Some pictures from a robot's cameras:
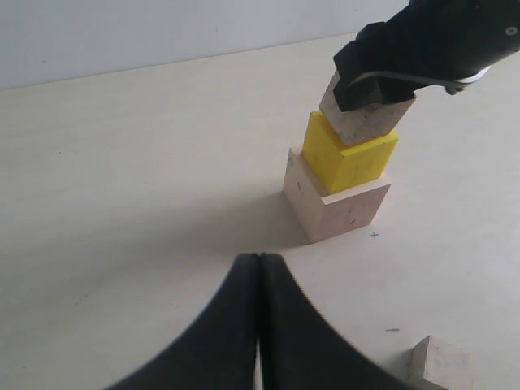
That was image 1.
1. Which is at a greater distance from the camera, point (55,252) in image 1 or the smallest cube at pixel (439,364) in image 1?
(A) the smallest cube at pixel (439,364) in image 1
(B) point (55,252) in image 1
B
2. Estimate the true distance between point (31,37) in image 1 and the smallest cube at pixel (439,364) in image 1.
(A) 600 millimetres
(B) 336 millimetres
A
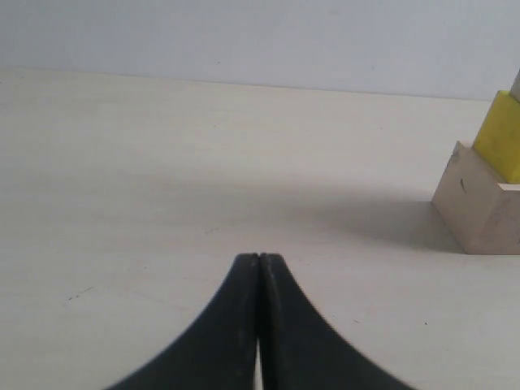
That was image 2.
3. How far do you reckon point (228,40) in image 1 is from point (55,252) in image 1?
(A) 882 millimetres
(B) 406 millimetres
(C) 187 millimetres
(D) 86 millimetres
B
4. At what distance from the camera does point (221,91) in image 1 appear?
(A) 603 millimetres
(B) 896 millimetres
A
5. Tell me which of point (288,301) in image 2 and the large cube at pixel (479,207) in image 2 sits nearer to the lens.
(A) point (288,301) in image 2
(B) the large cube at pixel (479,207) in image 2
A
